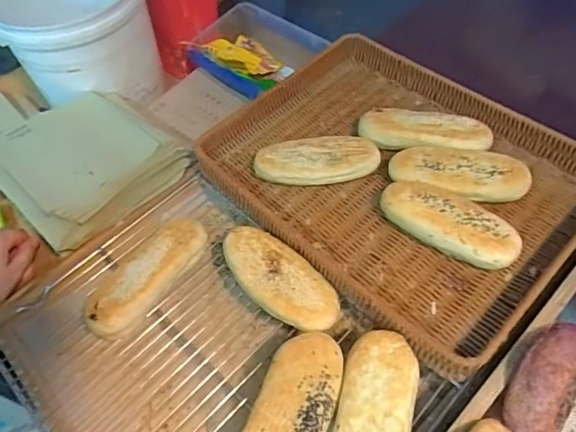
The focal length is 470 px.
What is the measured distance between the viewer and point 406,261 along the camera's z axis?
506 millimetres

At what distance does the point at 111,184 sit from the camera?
0.57 metres

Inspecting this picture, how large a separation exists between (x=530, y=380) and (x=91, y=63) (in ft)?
2.07

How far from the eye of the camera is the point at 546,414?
374 millimetres

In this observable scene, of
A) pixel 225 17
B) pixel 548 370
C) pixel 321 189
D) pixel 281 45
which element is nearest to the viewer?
pixel 548 370

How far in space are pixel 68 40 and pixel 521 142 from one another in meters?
0.58

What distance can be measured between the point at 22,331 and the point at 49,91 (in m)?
0.36

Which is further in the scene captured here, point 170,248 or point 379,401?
point 170,248

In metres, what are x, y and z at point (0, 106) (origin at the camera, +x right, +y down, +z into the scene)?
(-0.458, -0.174, 0.752)

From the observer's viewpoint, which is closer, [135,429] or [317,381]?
[317,381]

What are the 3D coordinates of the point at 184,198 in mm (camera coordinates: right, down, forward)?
(-133, -23, 611)

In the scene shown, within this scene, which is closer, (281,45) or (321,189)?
(321,189)

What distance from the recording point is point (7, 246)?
0.55m

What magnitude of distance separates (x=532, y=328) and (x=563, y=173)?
224 millimetres

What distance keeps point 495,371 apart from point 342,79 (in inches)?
17.37

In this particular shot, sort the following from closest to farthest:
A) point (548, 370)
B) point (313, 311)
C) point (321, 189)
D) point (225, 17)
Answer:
point (548, 370), point (313, 311), point (321, 189), point (225, 17)

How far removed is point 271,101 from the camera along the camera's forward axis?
63.8 cm

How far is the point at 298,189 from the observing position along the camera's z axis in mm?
577

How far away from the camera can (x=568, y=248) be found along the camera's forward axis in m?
0.46

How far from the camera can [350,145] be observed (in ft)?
1.86

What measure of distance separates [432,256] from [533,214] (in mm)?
129

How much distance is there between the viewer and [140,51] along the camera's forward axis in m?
0.69

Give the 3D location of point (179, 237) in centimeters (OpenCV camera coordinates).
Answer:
(-12.0, 2.3, 51.9)
